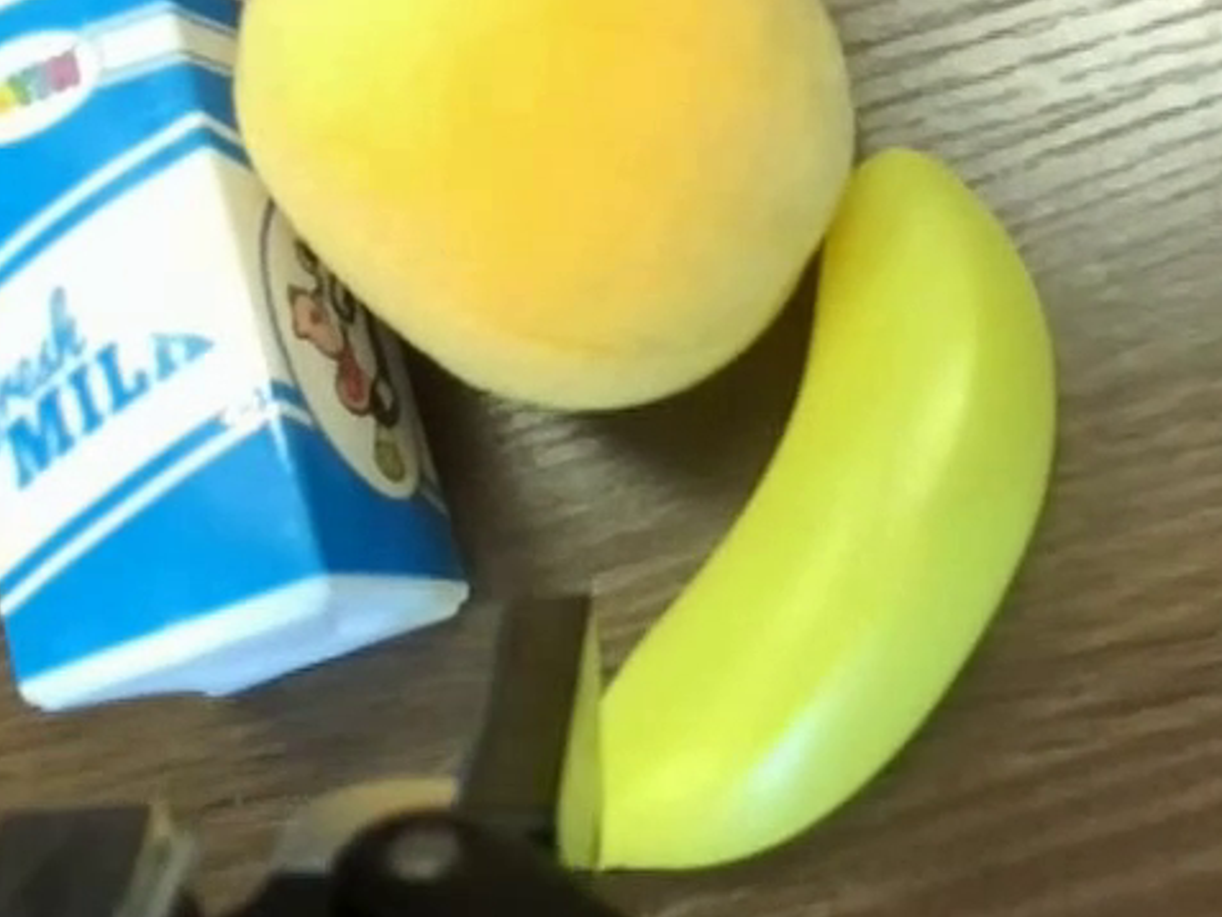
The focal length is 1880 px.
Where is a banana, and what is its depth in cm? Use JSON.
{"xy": [895, 523], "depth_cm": 20.6}
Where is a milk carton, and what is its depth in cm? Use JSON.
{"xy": [149, 341], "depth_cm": 20.3}
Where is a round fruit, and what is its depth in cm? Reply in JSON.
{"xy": [546, 85], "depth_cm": 18.0}
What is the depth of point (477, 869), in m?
0.11
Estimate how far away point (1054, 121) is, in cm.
23.1
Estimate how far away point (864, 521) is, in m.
0.21
